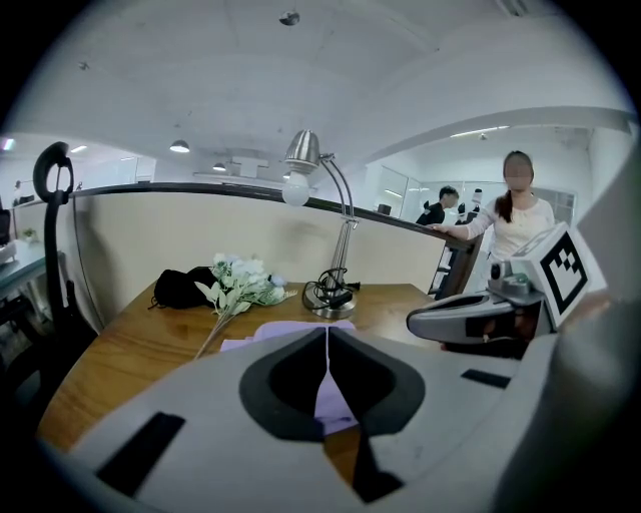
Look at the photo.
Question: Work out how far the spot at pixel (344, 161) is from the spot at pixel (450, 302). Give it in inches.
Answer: 150.6 in

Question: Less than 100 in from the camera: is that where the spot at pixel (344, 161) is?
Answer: No

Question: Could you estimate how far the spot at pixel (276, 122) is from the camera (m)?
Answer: 2.870 m

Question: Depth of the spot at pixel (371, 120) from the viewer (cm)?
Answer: 217.8 cm

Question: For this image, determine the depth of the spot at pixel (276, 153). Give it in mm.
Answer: 4083 mm

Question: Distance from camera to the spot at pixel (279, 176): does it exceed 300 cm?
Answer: Yes

